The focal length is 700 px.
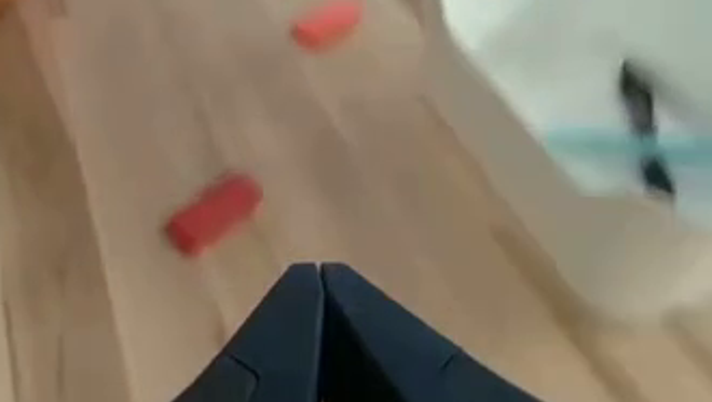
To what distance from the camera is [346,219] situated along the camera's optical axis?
13.30 inches

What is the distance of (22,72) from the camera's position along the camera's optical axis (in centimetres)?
37.6

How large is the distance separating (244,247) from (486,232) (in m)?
0.115

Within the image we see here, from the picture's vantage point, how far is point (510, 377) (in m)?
0.295

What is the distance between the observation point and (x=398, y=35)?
17.33 inches

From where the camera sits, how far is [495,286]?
32.4cm

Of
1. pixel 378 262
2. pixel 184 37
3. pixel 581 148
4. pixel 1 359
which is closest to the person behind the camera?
pixel 1 359

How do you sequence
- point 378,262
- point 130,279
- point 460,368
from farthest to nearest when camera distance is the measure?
point 378,262 > point 130,279 > point 460,368

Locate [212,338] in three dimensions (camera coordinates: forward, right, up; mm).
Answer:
(286, -60, -56)

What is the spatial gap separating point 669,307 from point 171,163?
23.4 centimetres

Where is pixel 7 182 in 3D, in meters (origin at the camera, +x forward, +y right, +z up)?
(0.322, -0.170, 0.009)

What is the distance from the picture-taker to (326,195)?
34.6 centimetres

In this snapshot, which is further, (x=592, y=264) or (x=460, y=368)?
(x=592, y=264)

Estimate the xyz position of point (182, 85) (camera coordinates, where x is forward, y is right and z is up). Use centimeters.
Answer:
(38.5, -9.9, 6.5)

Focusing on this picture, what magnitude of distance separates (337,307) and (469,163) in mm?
293

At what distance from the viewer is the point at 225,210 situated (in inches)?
12.68

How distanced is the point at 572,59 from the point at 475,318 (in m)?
0.197

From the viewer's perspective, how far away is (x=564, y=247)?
316mm

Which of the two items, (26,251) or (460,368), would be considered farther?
(26,251)

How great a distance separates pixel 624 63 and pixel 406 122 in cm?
13.9

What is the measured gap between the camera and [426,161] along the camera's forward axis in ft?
1.216

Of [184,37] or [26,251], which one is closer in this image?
[26,251]

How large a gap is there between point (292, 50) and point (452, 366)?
36.3 cm
